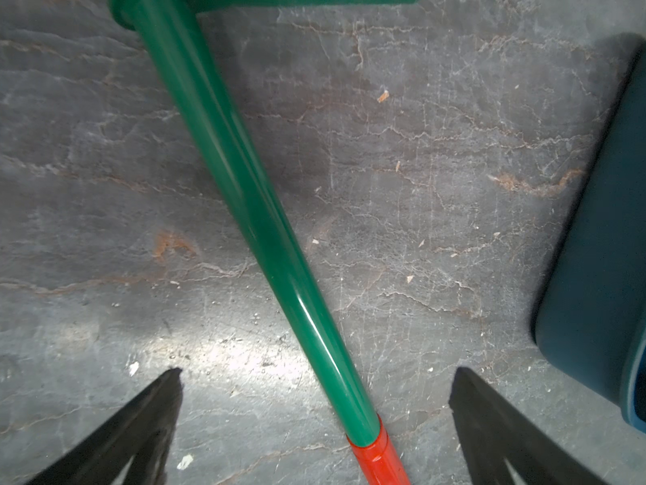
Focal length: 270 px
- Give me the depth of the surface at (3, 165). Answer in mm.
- I'd estimate 99 mm.
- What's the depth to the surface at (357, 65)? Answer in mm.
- Around 151 mm.
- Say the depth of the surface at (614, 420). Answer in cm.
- Estimated at 38.7 cm.
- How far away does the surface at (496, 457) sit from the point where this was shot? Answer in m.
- The camera is 0.081 m from the surface at (496, 457).
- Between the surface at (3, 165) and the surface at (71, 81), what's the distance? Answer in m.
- I get 0.039 m.
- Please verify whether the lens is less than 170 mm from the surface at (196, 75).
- yes
